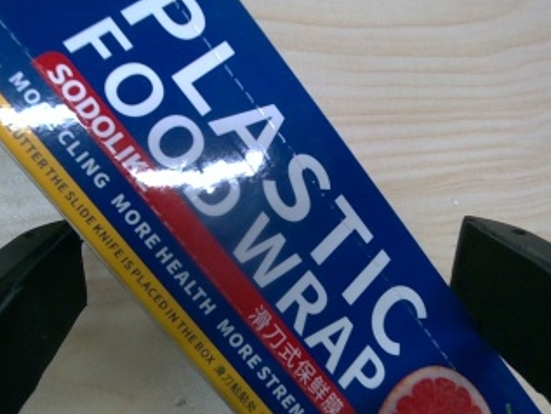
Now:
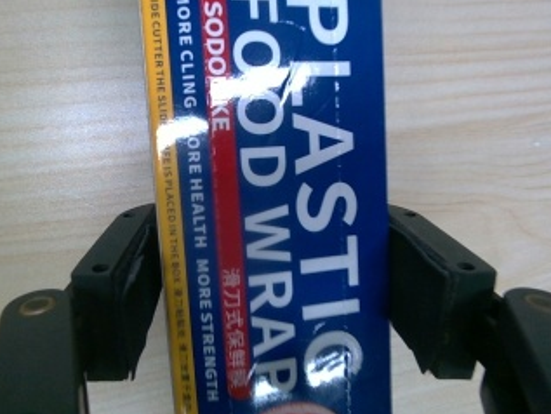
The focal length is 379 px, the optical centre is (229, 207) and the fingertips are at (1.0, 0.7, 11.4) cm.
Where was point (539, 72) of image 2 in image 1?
[449, 134]
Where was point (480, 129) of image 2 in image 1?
[403, 188]
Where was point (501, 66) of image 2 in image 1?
[414, 129]
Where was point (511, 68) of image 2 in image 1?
[424, 130]
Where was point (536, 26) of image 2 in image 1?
[440, 93]
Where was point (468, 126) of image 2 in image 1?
[391, 185]
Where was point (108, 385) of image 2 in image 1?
out of view
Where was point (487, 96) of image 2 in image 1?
[405, 156]
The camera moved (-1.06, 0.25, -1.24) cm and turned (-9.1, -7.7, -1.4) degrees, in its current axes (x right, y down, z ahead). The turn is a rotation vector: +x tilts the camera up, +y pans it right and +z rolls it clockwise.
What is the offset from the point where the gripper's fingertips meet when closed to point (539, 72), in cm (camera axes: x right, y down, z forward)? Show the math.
Same point in image 1: (449, 134)
Lens distortion: small
Corrected for the turn = (449, 134) rotated by (9.1, 7.7, 1.4) degrees = (539, 65)
Disparity in y = 65 − 72 = -7 px, too small to triangulate
Depth by eye ≈ 14.7 cm
Right of the camera ≈ 12.2 cm
Down from the camera ≈ -5.3 cm
From the fingertips = (right, down, depth) − fingertips = (12.2, -5.3, 14.7) − (1.0, 0.7, 11.4) = (11.2, -6.0, 3.3) cm
Between the fingers? no
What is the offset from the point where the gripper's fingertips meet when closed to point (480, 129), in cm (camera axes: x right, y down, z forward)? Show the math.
Same point in image 1: (403, 188)
Lens distortion: small
Corrected for the turn = (403, 188) rotated by (9.1, 7.7, 1.4) degrees = (475, 128)
Disparity in x = 475 − 480 = -5 px, too small to triangulate
Depth by eye ≈ 14.5 cm
Right of the camera = (x − centre x) × depth ÷ focal length = (480 − 229) × 14.5 ÷ 379 = 9.6 cm
Down from the camera = (y − centre y) × depth ÷ focal length = (129 − 207) × 14.5 ÷ 379 = -3.0 cm
From the fingertips = (right, down, depth) − fingertips = (9.6, -3.0, 14.5) − (1.0, 0.7, 11.4) = (8.6, -3.7, 3.1) cm
Between the fingers? no
